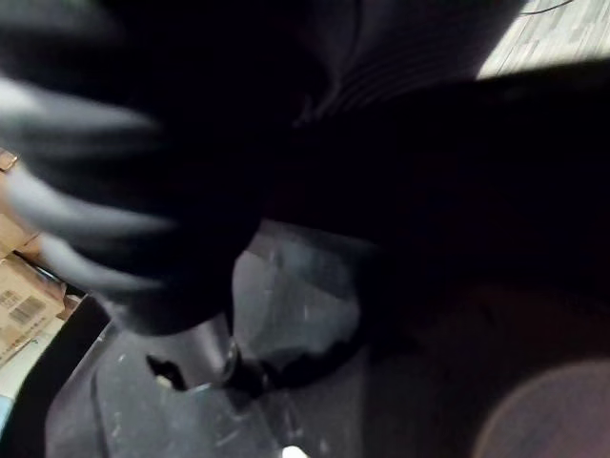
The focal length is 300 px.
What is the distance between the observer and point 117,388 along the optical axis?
0.596 feet

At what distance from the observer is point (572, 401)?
0.245ft

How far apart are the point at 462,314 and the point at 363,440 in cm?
5.0

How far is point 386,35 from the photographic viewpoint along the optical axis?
105mm

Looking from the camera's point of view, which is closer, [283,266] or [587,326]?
[587,326]

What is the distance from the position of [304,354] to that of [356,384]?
2.3 cm

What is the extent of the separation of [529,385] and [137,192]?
0.109m

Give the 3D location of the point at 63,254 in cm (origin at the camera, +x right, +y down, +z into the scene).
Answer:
(-5.4, 0.2, 7.1)

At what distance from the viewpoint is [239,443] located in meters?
0.124

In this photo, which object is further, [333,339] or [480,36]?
[480,36]

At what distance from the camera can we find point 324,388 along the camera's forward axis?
10.8 cm

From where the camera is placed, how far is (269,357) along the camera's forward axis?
0.125m

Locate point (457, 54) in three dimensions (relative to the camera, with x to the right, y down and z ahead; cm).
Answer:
(7.5, -8.5, 13.4)

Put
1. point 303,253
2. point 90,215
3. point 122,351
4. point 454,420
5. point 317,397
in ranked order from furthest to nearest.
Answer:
point 122,351, point 303,253, point 317,397, point 454,420, point 90,215

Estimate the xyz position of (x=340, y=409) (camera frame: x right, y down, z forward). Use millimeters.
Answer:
(17, 55, 101)

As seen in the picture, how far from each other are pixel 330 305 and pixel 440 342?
0.133ft

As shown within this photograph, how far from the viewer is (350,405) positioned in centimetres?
10.0

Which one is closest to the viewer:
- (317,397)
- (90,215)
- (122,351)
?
(90,215)

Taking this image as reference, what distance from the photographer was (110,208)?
0.063m

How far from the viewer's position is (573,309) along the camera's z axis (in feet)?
0.276

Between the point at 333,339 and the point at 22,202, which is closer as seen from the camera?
the point at 22,202

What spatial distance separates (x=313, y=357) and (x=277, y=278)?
0.041 metres

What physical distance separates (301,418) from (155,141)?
0.328ft
